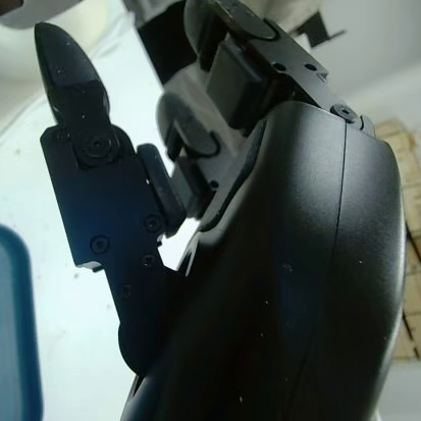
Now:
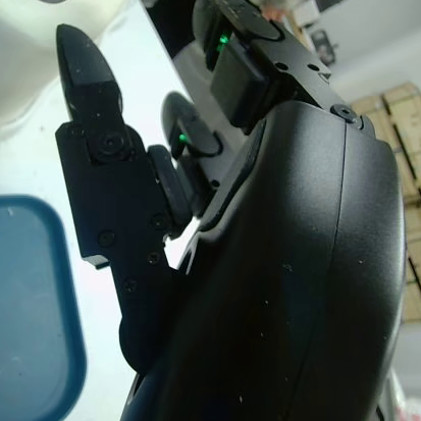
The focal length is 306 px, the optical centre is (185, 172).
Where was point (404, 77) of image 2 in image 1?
[390, 114]
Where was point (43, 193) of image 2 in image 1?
[12, 220]
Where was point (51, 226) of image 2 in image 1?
[16, 257]
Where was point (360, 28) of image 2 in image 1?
[349, 64]
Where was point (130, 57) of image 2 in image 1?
[120, 82]
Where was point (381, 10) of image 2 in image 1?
[369, 49]
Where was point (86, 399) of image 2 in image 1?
out of view
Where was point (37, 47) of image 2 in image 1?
out of view
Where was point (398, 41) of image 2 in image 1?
[384, 79]
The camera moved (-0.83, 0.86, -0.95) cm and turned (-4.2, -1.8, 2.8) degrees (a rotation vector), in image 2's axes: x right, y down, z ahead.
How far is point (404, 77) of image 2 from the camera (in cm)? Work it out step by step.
Same point in image 1: (390, 114)
Lens distortion: small
With the camera's turn undone = (390, 114) rotated by (4.2, 1.8, -2.8) degrees = (404, 78)
Shift in y = 78 - 77 = 1 px, too small to triangulate
Estimated depth ≈ 239.5 cm
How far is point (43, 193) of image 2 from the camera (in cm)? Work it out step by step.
Same point in image 1: (12, 220)
Lens distortion: small
With the camera's turn undone = (12, 220) rotated by (4.2, 1.8, -2.8) degrees = (28, 205)
Shift in x = 28 - 43 = -15 px
Pixels from centre = 28 - 185 = -157 px
Depth = (focal length · move right - pixels from centre · move ahead) / shift = (306 · (-0.83) - (-157) · (-0.95)) / (-15) = (-253.98 - 149.15) / (-15) = -403.13 / (-15) = 26.9 cm
